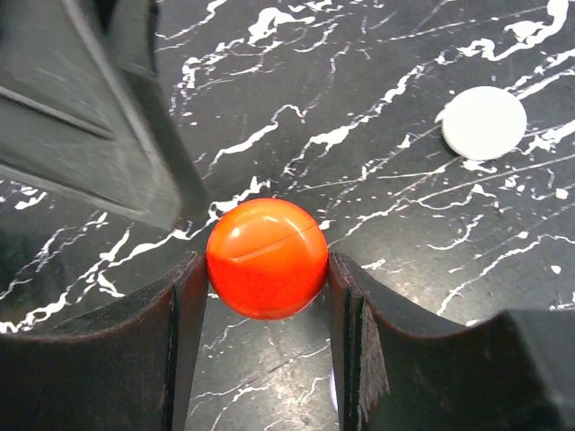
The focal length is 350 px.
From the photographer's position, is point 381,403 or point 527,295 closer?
point 381,403

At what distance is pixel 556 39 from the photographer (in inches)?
9.66

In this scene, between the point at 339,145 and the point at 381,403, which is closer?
the point at 381,403

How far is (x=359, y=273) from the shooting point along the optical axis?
11.4 cm

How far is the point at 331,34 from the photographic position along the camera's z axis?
288 mm

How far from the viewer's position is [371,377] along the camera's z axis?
0.267 feet

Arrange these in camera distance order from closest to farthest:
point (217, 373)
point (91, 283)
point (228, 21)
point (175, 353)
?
point (175, 353) → point (217, 373) → point (91, 283) → point (228, 21)

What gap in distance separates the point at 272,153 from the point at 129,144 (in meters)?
0.17

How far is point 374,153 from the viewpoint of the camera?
25.7cm

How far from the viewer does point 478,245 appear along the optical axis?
22.8cm

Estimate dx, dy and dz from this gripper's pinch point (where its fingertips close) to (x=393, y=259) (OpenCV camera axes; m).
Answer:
(0.079, 0.010, 0.089)

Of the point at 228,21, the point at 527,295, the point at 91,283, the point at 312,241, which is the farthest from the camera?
the point at 228,21

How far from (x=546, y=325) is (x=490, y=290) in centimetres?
21.6

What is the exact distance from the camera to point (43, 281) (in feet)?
0.98

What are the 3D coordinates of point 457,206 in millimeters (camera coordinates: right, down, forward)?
(114, -9, 236)

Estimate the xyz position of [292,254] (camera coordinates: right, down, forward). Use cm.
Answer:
(0.2, 1.3, 13.3)

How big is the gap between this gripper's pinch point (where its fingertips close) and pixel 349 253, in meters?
0.11

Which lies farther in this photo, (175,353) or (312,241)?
(312,241)

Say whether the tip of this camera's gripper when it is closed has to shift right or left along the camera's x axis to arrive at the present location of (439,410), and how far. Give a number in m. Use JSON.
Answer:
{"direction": "right", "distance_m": 0.032}

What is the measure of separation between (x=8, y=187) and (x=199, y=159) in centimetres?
19.9

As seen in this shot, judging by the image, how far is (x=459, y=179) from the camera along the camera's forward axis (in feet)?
0.79

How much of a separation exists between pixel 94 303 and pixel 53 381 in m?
0.27

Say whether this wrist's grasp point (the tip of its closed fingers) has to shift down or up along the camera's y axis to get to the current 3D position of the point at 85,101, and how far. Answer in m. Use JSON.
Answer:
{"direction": "up", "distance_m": 0.054}

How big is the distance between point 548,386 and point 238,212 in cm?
11.5

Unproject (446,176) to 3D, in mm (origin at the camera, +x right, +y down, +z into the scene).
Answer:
(109, -29, 242)

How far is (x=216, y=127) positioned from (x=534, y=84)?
0.773 feet

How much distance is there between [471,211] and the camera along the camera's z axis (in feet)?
0.77
